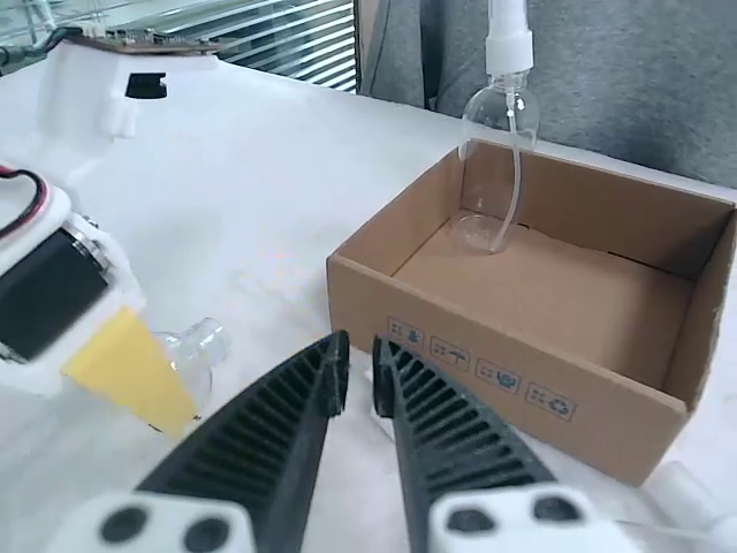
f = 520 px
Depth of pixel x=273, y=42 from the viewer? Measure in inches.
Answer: 36.1
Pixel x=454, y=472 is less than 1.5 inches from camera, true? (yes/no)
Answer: no
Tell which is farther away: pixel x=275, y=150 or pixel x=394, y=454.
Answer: pixel x=275, y=150
